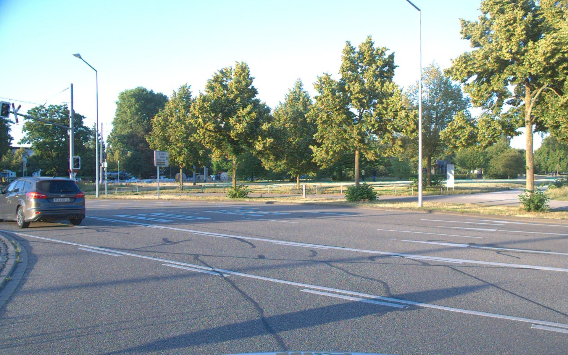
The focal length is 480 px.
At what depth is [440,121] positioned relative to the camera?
32.3 meters

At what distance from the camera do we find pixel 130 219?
1719 centimetres

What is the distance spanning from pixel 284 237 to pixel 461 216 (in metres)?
9.94

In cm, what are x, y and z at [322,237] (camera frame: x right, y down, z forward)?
(88, 154, 1226)

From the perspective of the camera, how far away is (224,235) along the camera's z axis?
1263 cm

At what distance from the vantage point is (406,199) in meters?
29.6

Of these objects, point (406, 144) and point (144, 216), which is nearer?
point (144, 216)

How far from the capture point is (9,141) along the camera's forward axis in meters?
59.9

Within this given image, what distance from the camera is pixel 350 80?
27213 millimetres

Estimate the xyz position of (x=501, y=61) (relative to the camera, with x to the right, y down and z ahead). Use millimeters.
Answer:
(9034, -4586, 20266)

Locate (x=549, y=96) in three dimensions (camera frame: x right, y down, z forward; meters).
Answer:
(11.25, -3.20, 20.64)

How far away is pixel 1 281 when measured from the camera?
6.60 m

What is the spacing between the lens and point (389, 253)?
970 cm

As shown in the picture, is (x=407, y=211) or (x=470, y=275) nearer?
(x=470, y=275)

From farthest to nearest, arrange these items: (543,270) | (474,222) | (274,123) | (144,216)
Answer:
(274,123)
(144,216)
(474,222)
(543,270)

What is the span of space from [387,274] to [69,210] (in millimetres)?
10262

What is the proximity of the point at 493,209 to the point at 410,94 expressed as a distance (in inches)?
652

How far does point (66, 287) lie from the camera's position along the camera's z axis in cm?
651

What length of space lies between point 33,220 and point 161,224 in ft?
12.0

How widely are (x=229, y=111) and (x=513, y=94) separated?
18.7 meters

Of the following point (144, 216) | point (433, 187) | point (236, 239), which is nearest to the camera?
point (236, 239)

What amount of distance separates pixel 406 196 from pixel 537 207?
38.9 ft
